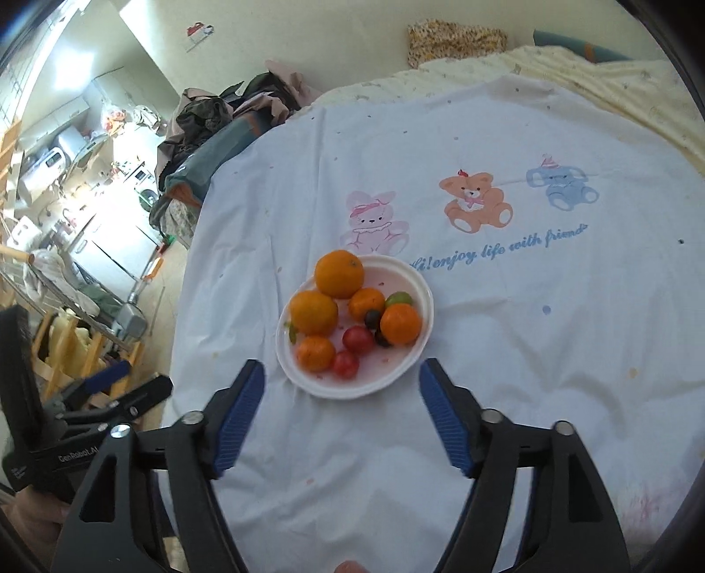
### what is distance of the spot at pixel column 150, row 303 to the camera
1740 mm

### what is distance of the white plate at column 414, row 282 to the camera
317 mm

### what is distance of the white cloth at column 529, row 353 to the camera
220 mm

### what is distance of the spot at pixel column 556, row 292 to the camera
234 mm

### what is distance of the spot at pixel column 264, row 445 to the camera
268 mm

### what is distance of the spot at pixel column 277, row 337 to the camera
340 mm

